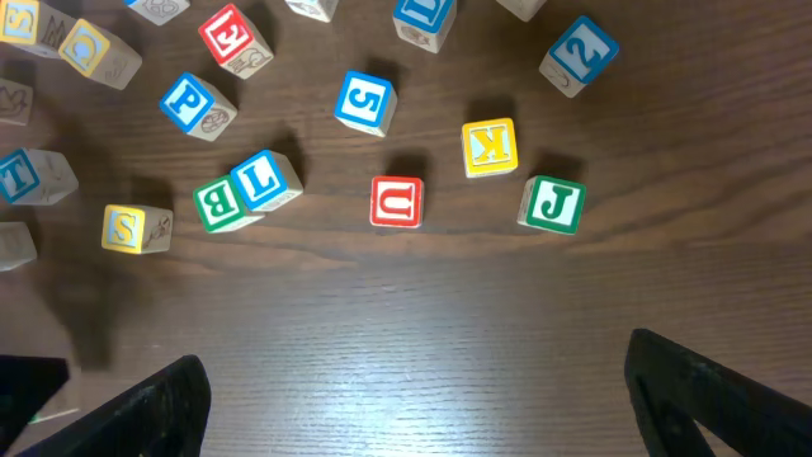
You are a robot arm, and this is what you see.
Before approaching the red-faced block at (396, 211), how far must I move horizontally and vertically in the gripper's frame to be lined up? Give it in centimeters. 0.4 cm to the left, then 2.5 cm down.
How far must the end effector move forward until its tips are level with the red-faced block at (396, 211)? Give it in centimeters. 16.2 cm.
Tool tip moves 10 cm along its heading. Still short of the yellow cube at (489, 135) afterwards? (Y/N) Y.
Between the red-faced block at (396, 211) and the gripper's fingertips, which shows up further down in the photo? The gripper's fingertips.
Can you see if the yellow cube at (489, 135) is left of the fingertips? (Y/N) N.
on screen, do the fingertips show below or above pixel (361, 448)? Above.
